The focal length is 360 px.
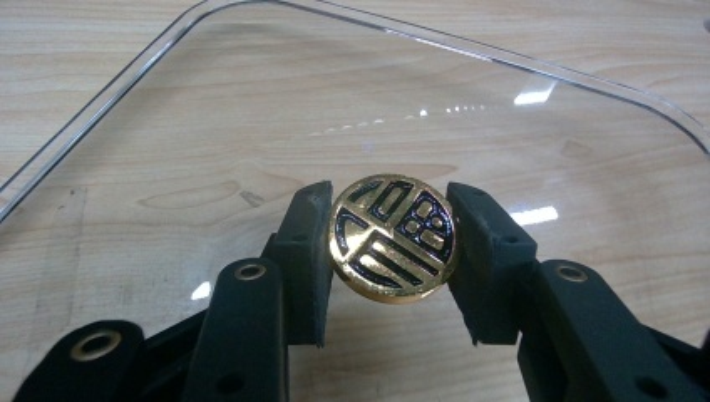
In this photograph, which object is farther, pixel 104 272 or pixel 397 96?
pixel 397 96

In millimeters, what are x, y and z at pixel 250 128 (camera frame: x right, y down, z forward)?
(-48, -34, 167)

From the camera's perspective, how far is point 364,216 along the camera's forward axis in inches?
3.58

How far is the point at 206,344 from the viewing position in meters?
0.054

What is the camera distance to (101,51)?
0.599ft

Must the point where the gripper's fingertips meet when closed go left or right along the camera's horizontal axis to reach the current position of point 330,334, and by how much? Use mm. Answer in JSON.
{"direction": "left", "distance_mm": 18}

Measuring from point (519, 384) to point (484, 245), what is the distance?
0.238 feet

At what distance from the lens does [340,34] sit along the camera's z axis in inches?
8.69

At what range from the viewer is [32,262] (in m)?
0.120

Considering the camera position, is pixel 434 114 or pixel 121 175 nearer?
pixel 121 175

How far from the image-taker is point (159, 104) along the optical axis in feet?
0.548

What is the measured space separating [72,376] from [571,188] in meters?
0.195

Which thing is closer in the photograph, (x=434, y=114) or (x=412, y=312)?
(x=412, y=312)

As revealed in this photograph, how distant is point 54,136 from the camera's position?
0.490ft

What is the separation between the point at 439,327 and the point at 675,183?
16.2 cm

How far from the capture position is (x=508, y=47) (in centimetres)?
24.2

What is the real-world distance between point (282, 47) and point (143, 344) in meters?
0.182

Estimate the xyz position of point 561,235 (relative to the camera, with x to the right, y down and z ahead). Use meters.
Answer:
(0.091, 0.015, 0.160)

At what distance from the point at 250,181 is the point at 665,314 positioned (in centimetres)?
17.7

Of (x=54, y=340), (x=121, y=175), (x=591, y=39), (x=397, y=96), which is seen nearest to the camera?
(x=54, y=340)

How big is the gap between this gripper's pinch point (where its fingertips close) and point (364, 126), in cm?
7.9

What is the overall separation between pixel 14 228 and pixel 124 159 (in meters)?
0.042

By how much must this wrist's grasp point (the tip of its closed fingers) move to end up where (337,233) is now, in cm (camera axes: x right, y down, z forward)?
(-1.4, 0.0, -2.5)

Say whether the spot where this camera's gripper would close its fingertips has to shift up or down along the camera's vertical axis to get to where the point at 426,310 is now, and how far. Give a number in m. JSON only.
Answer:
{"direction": "down", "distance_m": 0.032}

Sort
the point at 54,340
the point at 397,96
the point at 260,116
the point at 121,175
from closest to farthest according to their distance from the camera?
the point at 54,340 → the point at 121,175 → the point at 260,116 → the point at 397,96

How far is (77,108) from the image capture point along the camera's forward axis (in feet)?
0.525

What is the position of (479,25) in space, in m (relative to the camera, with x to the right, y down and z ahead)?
(0.087, -0.123, 0.253)
